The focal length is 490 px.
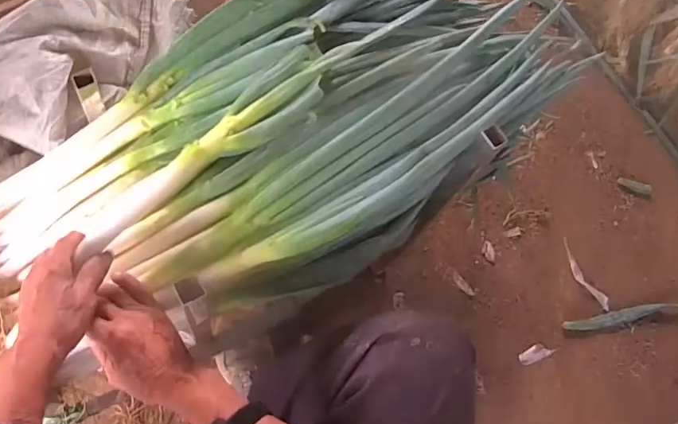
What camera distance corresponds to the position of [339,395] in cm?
46.0

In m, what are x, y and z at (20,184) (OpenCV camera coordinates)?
(-0.380, -0.036, 0.501)

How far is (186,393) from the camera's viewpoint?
1.346ft

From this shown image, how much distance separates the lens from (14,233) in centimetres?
50.1

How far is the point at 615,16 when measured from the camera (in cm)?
146.5

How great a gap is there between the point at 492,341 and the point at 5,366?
0.871m

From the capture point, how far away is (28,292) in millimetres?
373

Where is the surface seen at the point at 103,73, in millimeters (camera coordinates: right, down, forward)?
(-456, -282, 865)

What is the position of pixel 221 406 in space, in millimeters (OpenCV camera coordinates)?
(-100, 178, 411)

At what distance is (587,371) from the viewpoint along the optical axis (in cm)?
95.3

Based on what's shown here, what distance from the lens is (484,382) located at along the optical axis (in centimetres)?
90.9

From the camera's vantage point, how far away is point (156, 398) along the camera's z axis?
402mm

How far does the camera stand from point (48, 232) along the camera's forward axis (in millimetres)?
503
